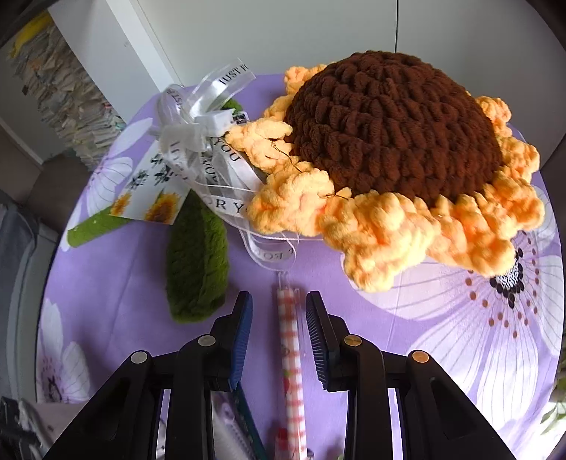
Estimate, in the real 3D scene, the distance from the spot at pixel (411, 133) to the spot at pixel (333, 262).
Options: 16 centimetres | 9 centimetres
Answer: 9 centimetres
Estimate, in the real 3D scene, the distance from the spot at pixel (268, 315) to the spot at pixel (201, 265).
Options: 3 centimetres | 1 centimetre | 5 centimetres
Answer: 5 centimetres
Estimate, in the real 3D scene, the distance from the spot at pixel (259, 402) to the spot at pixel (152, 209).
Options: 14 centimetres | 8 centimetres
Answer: 14 centimetres
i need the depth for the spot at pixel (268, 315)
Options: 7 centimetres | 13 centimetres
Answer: 13 centimetres
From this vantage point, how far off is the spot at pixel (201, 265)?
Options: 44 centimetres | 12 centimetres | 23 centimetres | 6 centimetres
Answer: 12 centimetres
